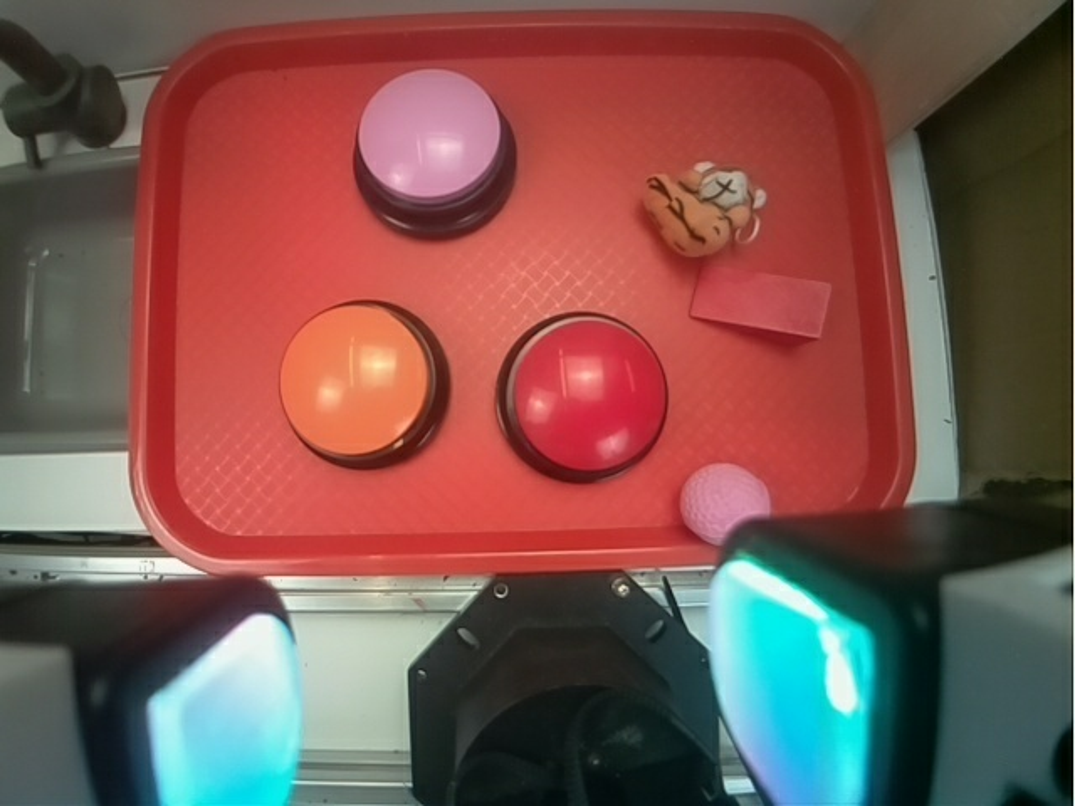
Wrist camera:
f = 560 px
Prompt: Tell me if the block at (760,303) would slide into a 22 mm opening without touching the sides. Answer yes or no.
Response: no

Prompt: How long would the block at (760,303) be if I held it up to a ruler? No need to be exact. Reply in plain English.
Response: Approximately 73 mm.

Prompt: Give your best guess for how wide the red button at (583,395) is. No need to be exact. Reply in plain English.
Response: The red button at (583,395): about 83 mm.

